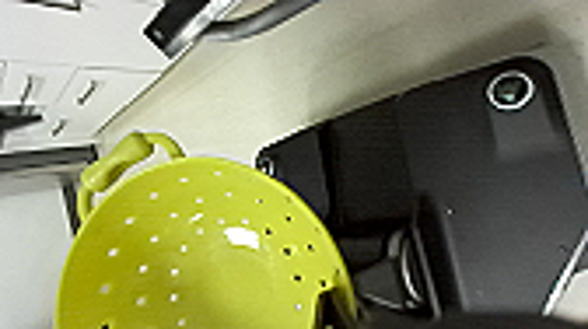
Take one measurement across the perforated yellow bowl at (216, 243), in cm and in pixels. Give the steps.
Actual size ≈ 12.8 cm
Edges: (75, 243), (330, 243)
Apparent size = 330 - 75 = 255 px
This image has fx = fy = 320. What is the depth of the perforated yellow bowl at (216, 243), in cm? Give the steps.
Depth = focal length × actual size / apparent size = 320 × 12.8 / 255 = 16.1 cm
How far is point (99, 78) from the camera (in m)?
1.307
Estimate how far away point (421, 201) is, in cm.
54.2
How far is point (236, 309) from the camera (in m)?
0.170
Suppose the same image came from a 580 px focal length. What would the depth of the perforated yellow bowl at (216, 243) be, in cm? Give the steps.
Depth = focal length × actual size / apparent size = 580 × 12.8 / 255 = 29.1 cm
